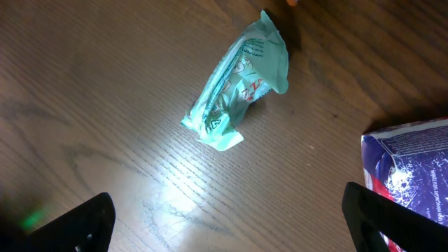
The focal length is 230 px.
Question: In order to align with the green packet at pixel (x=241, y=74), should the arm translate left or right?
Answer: right

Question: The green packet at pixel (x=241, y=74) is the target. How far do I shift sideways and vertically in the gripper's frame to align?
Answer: 1.5 cm right and 3.3 cm up

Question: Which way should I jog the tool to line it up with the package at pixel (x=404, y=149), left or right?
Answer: right

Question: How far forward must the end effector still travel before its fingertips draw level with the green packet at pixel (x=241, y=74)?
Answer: 10.8 cm

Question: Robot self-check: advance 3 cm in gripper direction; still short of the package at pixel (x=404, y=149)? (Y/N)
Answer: Y

